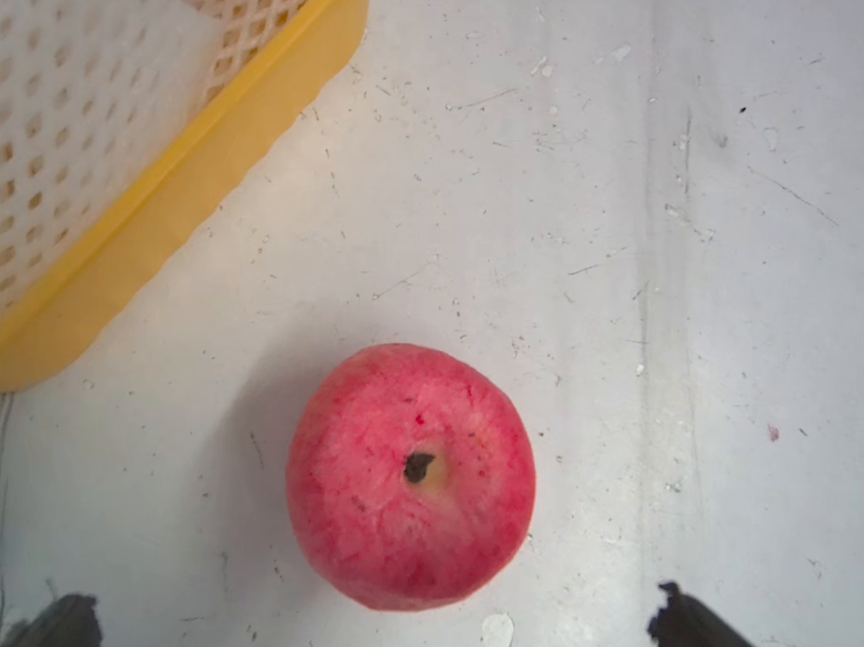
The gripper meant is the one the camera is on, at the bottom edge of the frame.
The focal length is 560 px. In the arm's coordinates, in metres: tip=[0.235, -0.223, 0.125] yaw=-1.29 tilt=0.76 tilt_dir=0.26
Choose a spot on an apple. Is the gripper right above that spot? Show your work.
Apple: at (412, 481)
Where the gripper would land: (384, 587)
Error right in the picture ≈ 0.007 m
Error up in the picture ≈ 0.023 m
Picture right, in the arm's axes = (cos(yaw), sin(yaw)) = (cos(-1.29), sin(-1.29)) = (0.277, -0.961)
Picture up, in the arm's axes = (-sin(yaw), cos(yaw)) = (0.961, 0.277)
Move = error right × picture right + error up × picture up = 0.007 × (0.277, -0.961) + 0.023 × (0.961, 0.277) = (0.024, 0.000) m
Goal = tip + move = (0.235, -0.223) + (0.024, 0.000) = (0.259, -0.223) m
Length of the move = √(0.024² + 0.000²) = 0.024 m
Lined up (within 0.02 m)? 0.024 ≥ 0.02, so no
